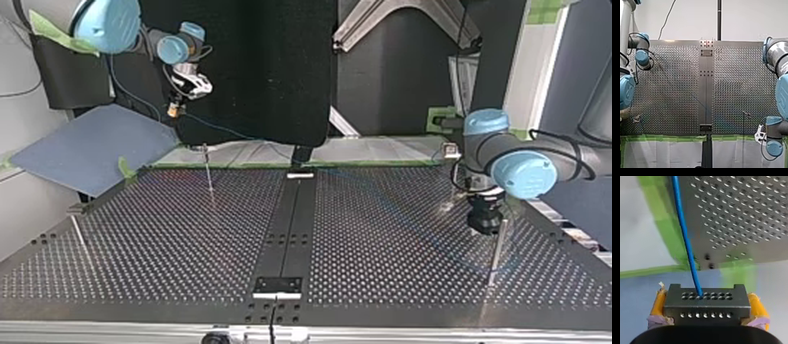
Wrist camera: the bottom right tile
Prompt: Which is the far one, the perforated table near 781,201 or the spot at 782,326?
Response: The spot at 782,326.

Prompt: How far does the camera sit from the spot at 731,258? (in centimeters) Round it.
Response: Approx. 49 cm.

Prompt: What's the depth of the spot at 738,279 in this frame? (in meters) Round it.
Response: Approx. 0.51 m.

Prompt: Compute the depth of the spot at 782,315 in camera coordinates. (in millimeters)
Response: Approx. 742 mm.

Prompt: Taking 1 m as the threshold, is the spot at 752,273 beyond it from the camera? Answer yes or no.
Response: No.

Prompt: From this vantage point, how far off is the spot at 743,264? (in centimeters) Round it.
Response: Approx. 50 cm.

